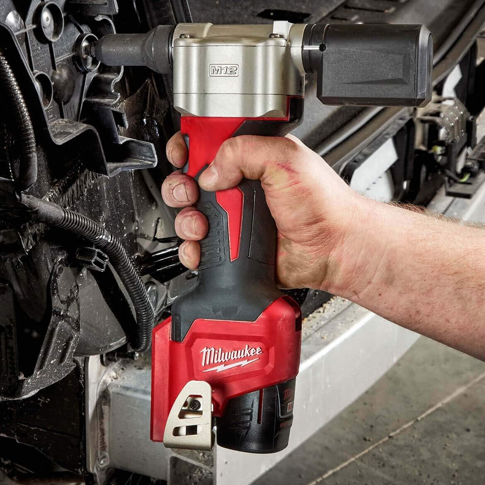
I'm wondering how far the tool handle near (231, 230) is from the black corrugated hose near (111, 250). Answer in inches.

~3.9 inches.

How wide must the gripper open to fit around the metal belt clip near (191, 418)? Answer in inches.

~1.0 inches.

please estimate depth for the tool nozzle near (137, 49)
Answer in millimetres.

~569 millimetres.

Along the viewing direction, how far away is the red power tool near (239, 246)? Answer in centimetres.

~59.0 centimetres.

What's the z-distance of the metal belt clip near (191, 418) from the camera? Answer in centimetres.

~58.5 centimetres.

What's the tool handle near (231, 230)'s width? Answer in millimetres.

~40 millimetres.

